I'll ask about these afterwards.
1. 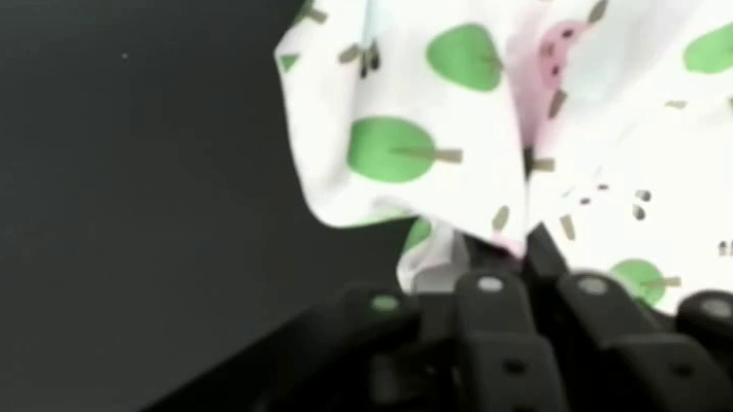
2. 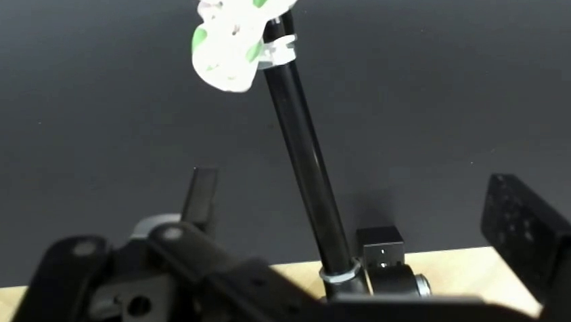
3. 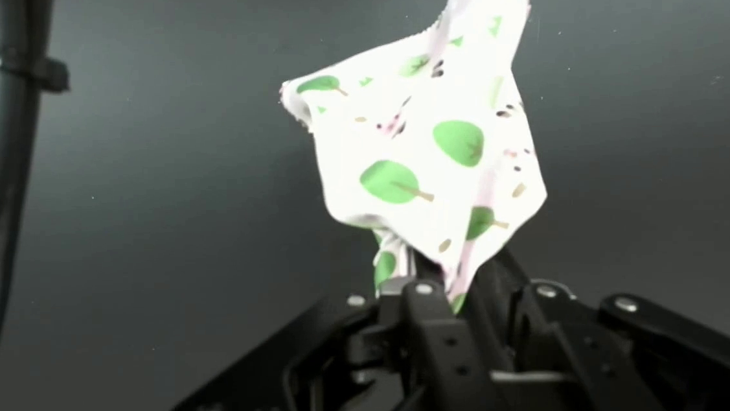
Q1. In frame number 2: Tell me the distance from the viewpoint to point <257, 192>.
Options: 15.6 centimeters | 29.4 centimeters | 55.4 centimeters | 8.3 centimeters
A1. 55.4 centimeters

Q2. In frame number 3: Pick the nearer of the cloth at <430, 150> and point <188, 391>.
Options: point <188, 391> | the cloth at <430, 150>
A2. the cloth at <430, 150>

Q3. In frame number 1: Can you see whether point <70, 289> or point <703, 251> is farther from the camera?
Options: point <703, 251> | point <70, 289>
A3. point <70, 289>

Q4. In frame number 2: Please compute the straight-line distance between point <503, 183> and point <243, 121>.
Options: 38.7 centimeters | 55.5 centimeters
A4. 38.7 centimeters

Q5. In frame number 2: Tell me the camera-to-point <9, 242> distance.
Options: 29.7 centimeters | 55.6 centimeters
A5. 55.6 centimeters

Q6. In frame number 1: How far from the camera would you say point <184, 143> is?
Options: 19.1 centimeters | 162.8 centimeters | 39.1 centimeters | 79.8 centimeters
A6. 19.1 centimeters

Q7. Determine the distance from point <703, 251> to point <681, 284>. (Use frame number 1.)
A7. 0.9 centimeters.

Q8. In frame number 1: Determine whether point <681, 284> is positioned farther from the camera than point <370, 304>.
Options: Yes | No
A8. Yes

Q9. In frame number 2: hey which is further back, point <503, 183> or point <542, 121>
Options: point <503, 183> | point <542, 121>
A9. point <542, 121>

